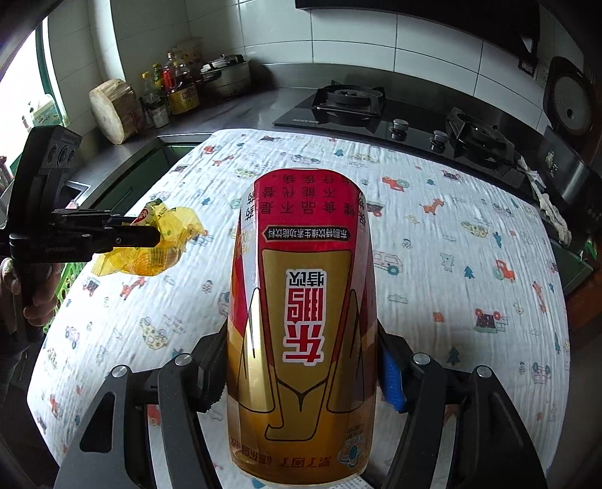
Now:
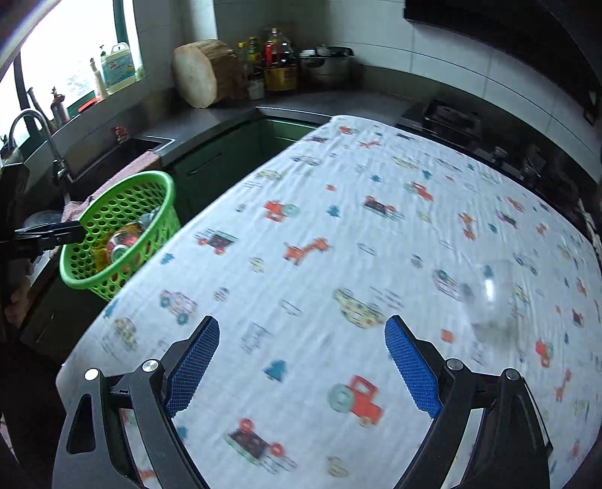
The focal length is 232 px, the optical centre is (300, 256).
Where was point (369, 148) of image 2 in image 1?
[219, 166]
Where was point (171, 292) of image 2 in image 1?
[69, 327]
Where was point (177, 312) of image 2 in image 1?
[71, 340]
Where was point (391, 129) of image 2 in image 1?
[258, 133]
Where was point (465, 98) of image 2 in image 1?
[374, 75]
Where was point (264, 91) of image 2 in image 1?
[168, 117]
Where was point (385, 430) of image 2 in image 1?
hidden
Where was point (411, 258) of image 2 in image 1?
[203, 283]
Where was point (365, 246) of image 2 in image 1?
[169, 277]
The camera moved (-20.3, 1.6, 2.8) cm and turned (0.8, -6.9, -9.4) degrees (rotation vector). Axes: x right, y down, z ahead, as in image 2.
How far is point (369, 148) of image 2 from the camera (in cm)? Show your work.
In image 1: (219, 166)
Lens distortion: too large to triangulate
Depth ≈ 38.3 cm
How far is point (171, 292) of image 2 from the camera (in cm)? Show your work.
In image 1: (69, 327)
Lens distortion: too large to triangulate
Depth ≈ 21.8 cm
